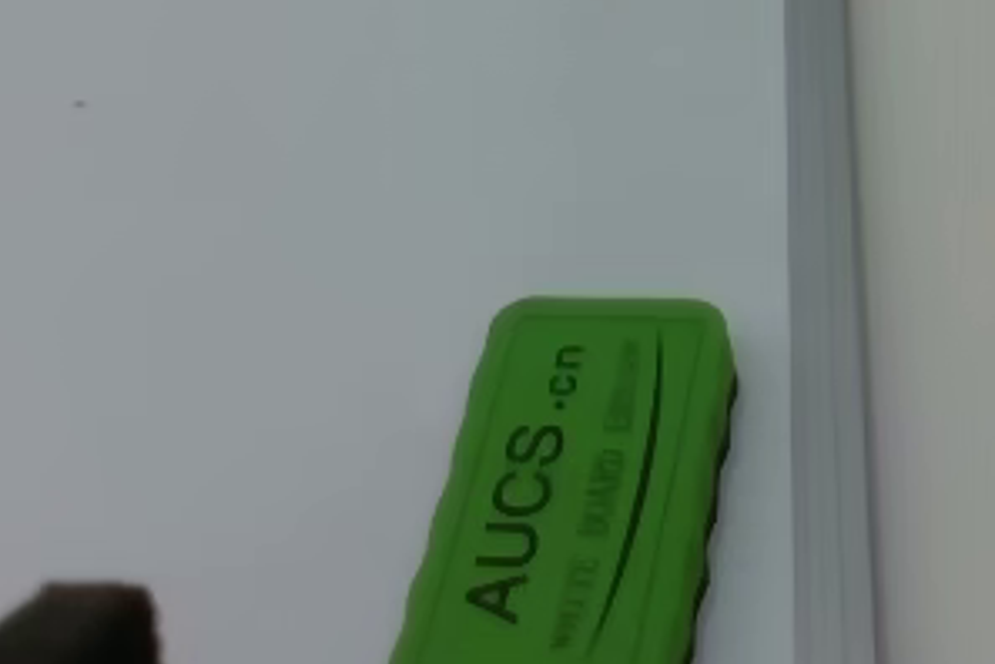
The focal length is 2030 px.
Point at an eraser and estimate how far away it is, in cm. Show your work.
Pixel: (574, 524)
Edges: (440, 503), (707, 554)
Span in the image = √((707 − 440)² + (554 − 503)²) = 272 px
Actual span ≈ 5.8 cm
Distance from the camera = focal length × actual span ÷ span in the image = 2030 × 5.8 ÷ 272 = 43.3 cm
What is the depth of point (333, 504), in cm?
46.5
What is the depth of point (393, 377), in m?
0.490
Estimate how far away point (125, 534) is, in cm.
46.5
